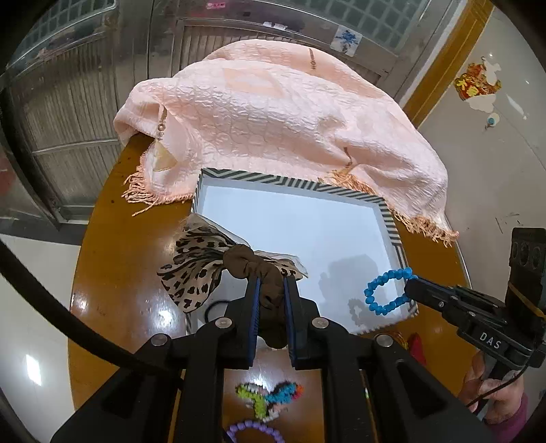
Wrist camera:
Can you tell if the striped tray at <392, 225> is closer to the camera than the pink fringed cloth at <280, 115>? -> No
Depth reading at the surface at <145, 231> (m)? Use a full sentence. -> In camera coordinates, the surface at <145, 231> has a depth of 0.242 m.
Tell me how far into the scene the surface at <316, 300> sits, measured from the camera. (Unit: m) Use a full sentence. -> The distance from the camera to the surface at <316, 300> comes out to 0.260 m.
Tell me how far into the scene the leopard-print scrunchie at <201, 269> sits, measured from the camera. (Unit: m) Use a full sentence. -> The depth of the leopard-print scrunchie at <201, 269> is 0.146 m.
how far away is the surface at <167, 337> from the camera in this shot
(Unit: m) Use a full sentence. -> Along the camera's viewing axis, the surface at <167, 337> is 0.066 m out.
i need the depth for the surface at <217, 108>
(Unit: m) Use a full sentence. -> The distance between the lens and the surface at <217, 108> is 0.266 m.
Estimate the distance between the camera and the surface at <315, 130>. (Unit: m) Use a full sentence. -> The range from the camera to the surface at <315, 130> is 0.315 m.
